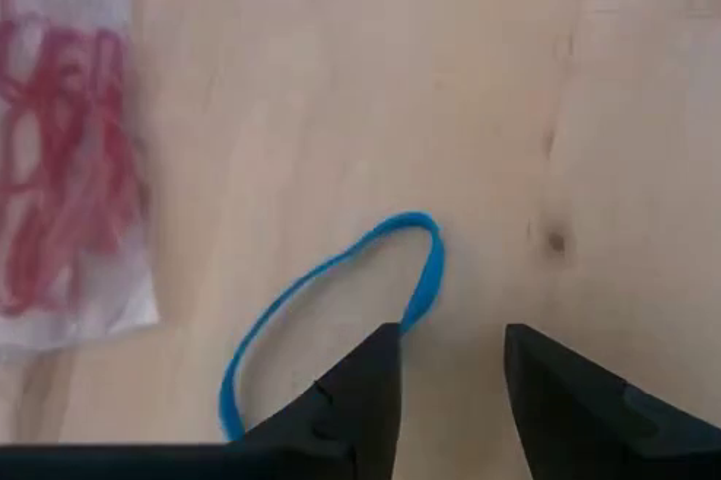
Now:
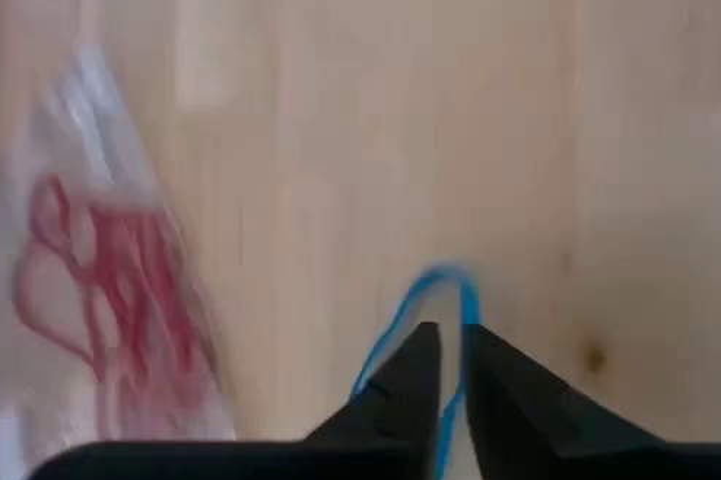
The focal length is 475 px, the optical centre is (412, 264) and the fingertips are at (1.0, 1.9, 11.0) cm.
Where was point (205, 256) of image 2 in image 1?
[162, 97]
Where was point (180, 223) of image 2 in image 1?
[142, 62]
